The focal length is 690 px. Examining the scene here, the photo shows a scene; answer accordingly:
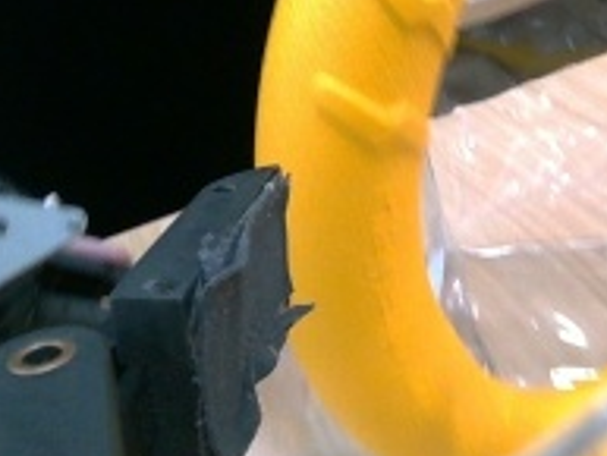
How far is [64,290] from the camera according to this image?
12.25 inches

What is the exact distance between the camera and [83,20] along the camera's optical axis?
1096mm

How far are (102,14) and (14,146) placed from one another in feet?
0.819

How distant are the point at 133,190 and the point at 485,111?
0.846 m

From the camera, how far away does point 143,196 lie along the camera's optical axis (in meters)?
1.273

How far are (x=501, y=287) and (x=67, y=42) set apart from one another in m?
0.925

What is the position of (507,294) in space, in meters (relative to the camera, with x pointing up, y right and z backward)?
(-0.037, 0.112, -0.365)

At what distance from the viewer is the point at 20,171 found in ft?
3.878

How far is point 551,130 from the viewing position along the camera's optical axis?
0.486 meters

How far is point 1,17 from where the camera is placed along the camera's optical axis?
1.062m

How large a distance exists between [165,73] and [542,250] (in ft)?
2.981

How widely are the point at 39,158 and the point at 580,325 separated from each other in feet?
3.363

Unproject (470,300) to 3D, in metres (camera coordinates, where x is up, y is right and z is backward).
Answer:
(-0.040, 0.092, -0.369)

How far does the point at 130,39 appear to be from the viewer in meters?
1.130

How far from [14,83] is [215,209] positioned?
1.121 meters

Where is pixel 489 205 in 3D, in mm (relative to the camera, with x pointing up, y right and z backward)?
(14, 120, -431)

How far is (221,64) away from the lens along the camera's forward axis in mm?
1196

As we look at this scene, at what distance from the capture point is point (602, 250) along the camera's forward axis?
37.1 cm
